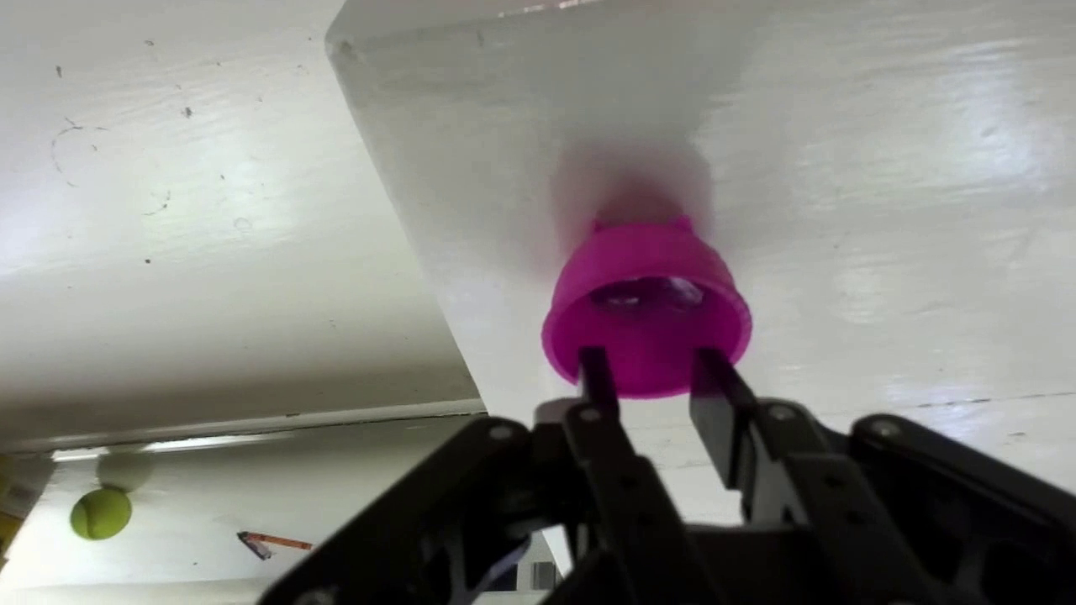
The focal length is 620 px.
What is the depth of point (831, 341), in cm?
23.0
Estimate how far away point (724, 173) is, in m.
0.175
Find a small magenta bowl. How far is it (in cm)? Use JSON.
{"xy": [644, 252], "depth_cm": 16.5}
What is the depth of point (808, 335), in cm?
22.7
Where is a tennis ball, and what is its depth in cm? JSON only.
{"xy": [102, 512], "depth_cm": 76.5}
